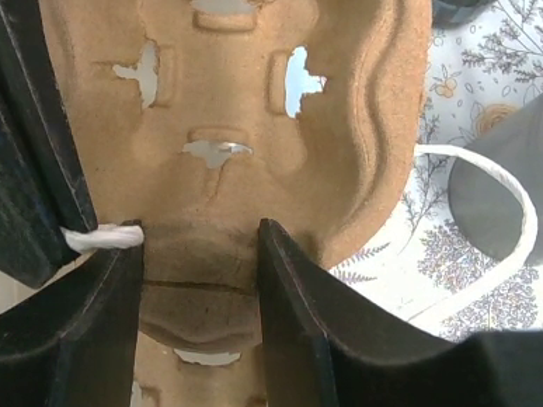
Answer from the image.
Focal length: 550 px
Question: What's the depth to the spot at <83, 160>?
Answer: 15.2cm.

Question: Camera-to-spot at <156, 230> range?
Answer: 14.7cm.

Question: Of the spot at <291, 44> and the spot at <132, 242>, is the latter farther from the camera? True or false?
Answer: False.

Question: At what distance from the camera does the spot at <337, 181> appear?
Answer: 15.6cm.

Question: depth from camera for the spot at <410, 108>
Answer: 14.0cm.

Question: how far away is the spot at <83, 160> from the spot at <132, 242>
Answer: 4.3cm.

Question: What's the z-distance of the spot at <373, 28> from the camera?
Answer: 13.8cm.

